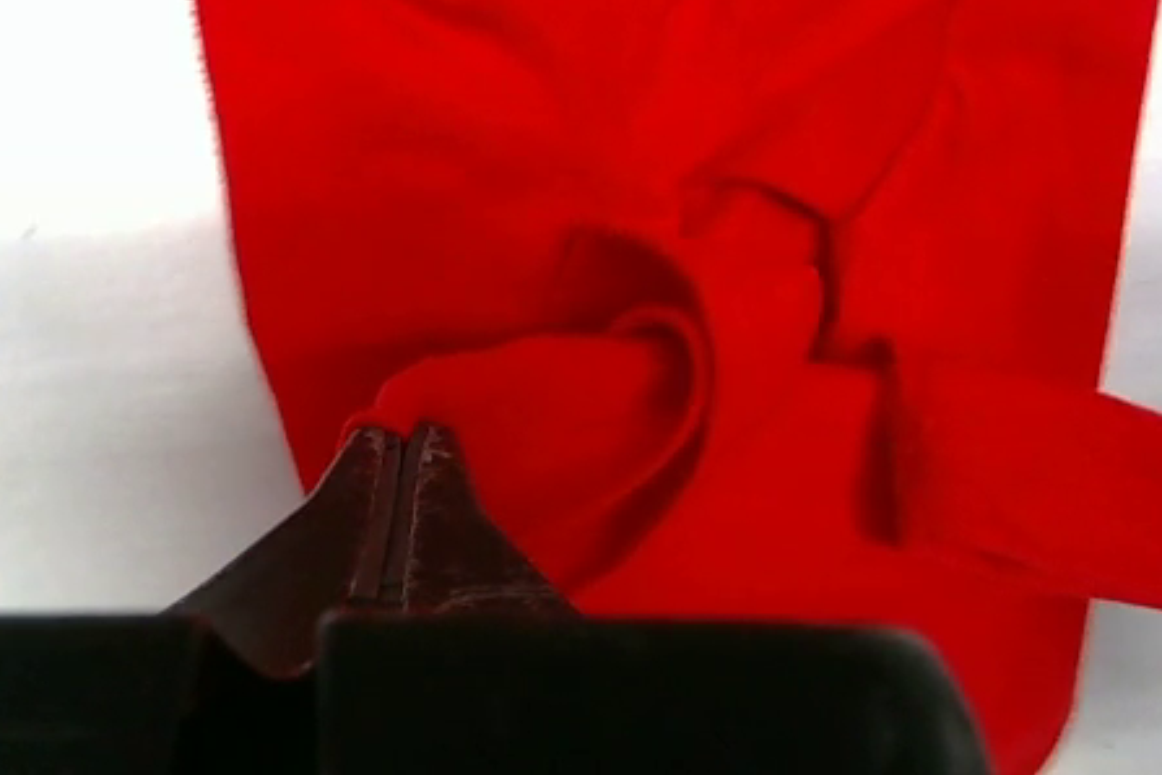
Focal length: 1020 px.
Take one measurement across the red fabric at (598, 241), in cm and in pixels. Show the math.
True size ≈ 22.7 cm
Edge pixels: (244, 292), (1130, 167)
Size in pixels = √((1130 - 244)² + (292 - 167)²) = 895 px
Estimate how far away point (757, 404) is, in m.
0.237
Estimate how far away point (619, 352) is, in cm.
22.5
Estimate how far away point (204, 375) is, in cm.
23.6
